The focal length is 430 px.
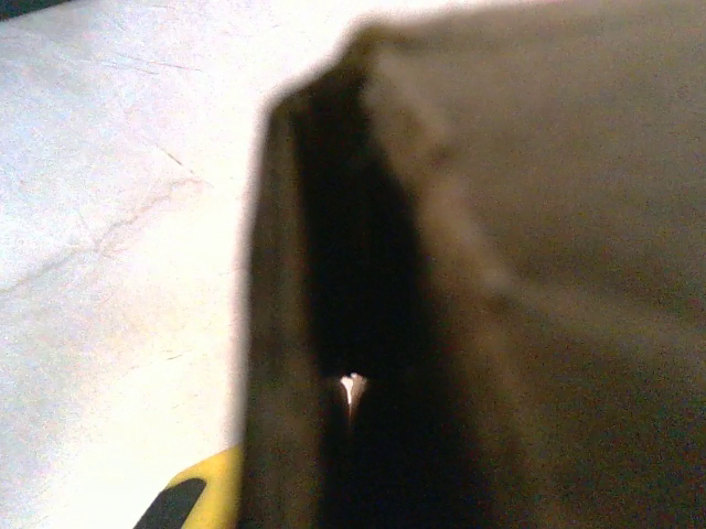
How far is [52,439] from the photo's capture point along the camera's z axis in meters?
0.210

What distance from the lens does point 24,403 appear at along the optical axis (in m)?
0.205

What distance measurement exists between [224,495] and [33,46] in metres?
0.259

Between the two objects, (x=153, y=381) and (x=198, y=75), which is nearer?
(x=153, y=381)

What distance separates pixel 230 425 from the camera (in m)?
0.260

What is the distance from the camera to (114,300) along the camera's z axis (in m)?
0.231

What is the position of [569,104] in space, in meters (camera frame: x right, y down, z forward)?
(0.077, -0.056, 0.148)

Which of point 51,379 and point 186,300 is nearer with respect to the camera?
point 51,379

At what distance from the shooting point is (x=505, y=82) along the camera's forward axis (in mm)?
154

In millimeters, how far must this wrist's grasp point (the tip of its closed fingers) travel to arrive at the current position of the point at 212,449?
193

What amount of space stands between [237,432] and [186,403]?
37 millimetres

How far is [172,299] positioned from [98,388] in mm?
59

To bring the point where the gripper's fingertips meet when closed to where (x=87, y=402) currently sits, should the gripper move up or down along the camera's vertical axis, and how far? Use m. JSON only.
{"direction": "down", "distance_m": 0.035}

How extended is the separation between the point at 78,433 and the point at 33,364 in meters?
0.041

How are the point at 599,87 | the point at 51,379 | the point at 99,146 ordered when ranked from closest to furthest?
the point at 599,87 → the point at 51,379 → the point at 99,146

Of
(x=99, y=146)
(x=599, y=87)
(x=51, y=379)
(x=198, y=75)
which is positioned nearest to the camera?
(x=599, y=87)

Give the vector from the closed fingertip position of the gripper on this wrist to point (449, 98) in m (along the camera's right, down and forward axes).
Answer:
(0.035, -0.094, 0.059)

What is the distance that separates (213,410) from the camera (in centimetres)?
25.5

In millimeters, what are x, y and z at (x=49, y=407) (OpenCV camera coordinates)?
(-146, 69, 210)

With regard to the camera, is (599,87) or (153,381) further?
(153,381)

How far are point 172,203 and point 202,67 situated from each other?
90mm

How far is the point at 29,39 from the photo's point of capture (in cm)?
21.9

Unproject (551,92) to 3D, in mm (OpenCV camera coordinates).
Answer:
(72, -61, 151)

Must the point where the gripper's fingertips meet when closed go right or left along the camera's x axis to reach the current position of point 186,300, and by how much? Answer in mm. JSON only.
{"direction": "left", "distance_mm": 94}

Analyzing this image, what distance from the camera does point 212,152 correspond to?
0.269 m

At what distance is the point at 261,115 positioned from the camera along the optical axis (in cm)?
29.1

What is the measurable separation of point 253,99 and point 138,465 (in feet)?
0.758
